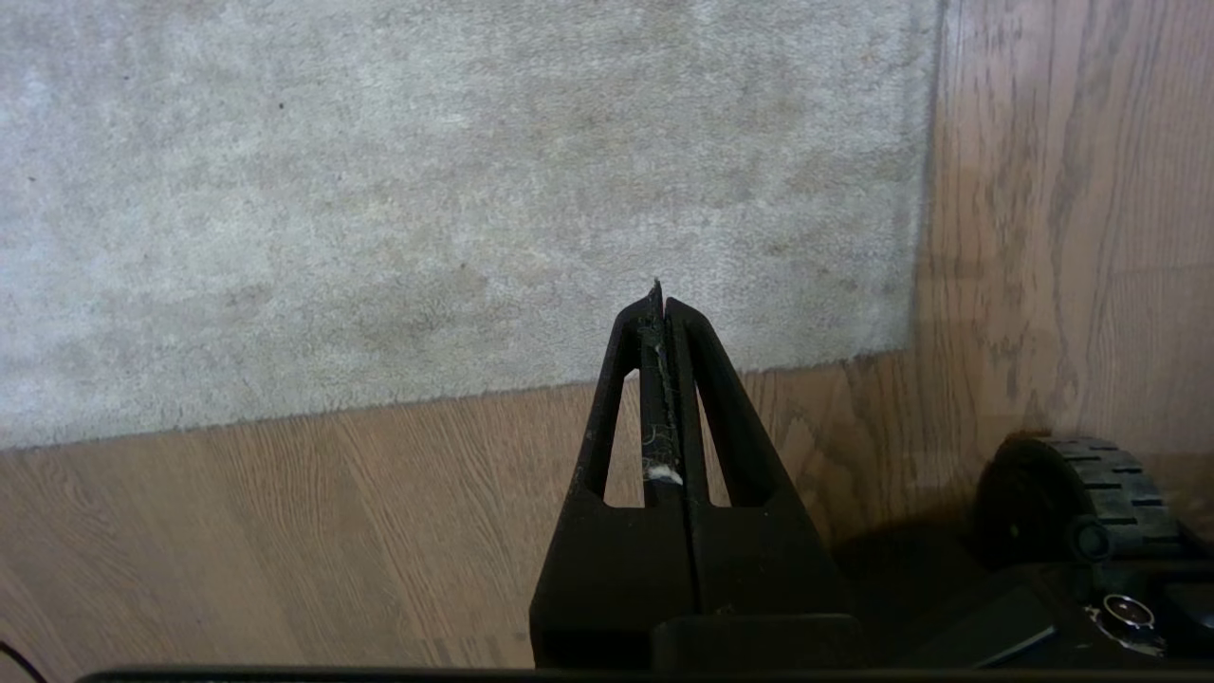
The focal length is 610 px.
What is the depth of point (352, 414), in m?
0.53
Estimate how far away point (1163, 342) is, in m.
0.48
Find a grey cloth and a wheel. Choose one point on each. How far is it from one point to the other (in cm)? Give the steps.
Grey cloth: at (352, 197), depth ≈ 44.4 cm
Wheel: at (1059, 485), depth ≈ 43.9 cm
Offset across the image ≈ 55.5 cm
Depth offset = 44.4 - 43.9 = 0.5 cm
Distance = sqrt(offset across the image^2 + depth offset^2) = sqrt(55.5^2 + 0.5^2) = 55.5 cm
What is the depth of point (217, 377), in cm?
51.9
